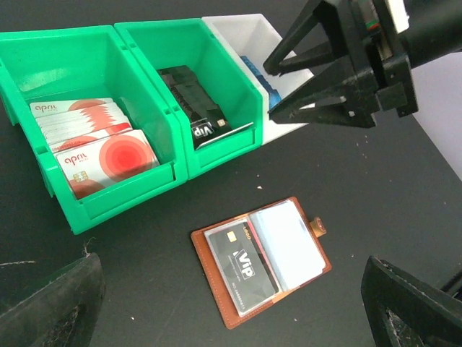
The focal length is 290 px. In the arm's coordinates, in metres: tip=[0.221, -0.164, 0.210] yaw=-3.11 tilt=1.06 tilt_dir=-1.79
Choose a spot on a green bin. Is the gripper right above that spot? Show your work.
Green bin: pixel (79, 63)
Going straight down, the gripper lands at: (143, 322)
Offset right in the image ≈ -0.113 m
Offset up in the image ≈ 0.229 m
Image right, in the arm's axes = (cos(yaw), sin(yaw)) = (cos(-3.11), sin(-3.11)) = (-1.000, -0.032)
Image up, in the arm's axes = (-sin(yaw), cos(yaw)) = (0.032, -1.000)
Move = offset right × image right + offset up × image up = -0.113 × (-1.000, -0.032) + 0.229 × (0.032, -1.000) = (0.120, -0.225) m
Target = tip + move = (0.221, -0.164) + (0.120, -0.225) = (0.341, -0.389) m
Length of the move = √(0.120² + (-0.225)²) = 0.255 m
Lined up (within 0.02 m)? 0.255 ≥ 0.02, so no
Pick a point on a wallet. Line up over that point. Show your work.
Wallet: pixel (212, 240)
Going straight down, the gripper lands at: (143, 322)
Offset right in the image ≈ 0.057 m
Offset up in the image ≈ 0.079 m
Image right, in the arm's axes = (cos(yaw), sin(yaw)) = (cos(-3.11), sin(-3.11)) = (-1.000, -0.032)
Image up, in the arm's axes = (-sin(yaw), cos(yaw)) = (0.032, -1.000)
Move = offset right × image right + offset up × image up = 0.057 × (-1.000, -0.032) + 0.079 × (0.032, -1.000) = (-0.054, -0.081) m
Target = tip + move = (0.221, -0.164) + (-0.054, -0.081) = (0.167, -0.245) m
Length of the move = √((-0.054)² + (-0.081)²) = 0.097 m
Already lined up (within 0.02 m)? 0.097 ≥ 0.02, so no
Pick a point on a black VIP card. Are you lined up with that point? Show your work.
Black VIP card: pixel (246, 272)
Going straight down, the gripper lands at: (143, 322)
Offset right in the image ≈ 0.096 m
Offset up in the image ≈ 0.051 m
Image right, in the arm's axes = (cos(yaw), sin(yaw)) = (cos(-3.11), sin(-3.11)) = (-1.000, -0.032)
Image up, in the arm's axes = (-sin(yaw), cos(yaw)) = (0.032, -1.000)
Move = offset right × image right + offset up × image up = 0.096 × (-1.000, -0.032) + 0.051 × (0.032, -1.000) = (-0.094, -0.054) m
Target = tip + move = (0.221, -0.164) + (-0.094, -0.054) = (0.127, -0.218) m
Length of the move = √((-0.094)² + (-0.054)²) = 0.108 m
Lined up (within 0.02 m)? 0.108 ≥ 0.02, so no
